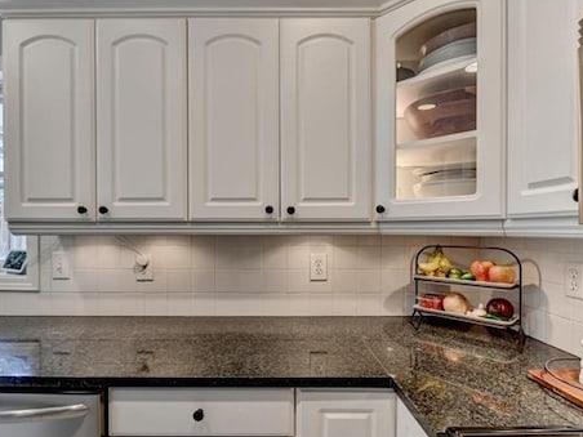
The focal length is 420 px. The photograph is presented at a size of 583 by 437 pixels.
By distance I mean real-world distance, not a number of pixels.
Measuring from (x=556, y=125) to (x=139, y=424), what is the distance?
139 cm

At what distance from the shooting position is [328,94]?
1.60 metres

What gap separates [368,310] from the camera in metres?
1.91

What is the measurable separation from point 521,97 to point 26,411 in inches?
65.6

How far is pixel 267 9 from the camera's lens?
1.59 meters

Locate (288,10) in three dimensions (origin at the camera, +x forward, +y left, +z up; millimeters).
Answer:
(1595, 17, 778)

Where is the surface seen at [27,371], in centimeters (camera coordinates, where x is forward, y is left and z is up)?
(115, 77, -45)

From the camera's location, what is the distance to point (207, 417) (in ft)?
3.85

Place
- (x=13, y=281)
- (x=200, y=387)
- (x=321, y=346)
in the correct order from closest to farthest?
(x=200, y=387), (x=321, y=346), (x=13, y=281)

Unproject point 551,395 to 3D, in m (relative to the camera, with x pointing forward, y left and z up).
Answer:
(1.08, -0.64, -0.44)

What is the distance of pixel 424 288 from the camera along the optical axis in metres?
1.93

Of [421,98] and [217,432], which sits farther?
[421,98]

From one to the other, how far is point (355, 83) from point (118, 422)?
1.39 m

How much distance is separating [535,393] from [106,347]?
129 cm

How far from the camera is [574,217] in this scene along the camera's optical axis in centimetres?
108

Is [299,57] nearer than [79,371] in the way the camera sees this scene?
No

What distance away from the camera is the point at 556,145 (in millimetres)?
1129

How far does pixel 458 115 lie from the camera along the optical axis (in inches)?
58.4

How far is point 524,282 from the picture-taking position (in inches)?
65.2

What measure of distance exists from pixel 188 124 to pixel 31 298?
43.5 inches

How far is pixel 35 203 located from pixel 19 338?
510 mm

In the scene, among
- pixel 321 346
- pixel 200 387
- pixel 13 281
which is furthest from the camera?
pixel 13 281
